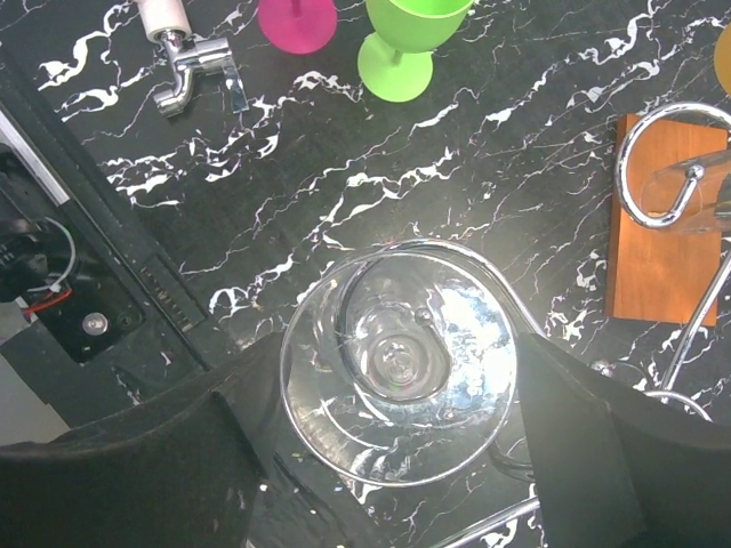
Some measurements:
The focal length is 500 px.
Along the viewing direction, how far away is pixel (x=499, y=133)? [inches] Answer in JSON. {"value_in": 19.6}
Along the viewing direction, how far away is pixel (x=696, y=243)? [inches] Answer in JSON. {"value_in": 19.3}
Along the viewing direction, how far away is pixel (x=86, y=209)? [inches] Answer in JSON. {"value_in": 18.4}
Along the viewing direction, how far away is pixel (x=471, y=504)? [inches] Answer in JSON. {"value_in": 19.0}
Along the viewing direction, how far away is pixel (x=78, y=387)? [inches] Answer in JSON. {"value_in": 18.1}
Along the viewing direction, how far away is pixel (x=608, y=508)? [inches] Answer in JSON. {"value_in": 3.2}
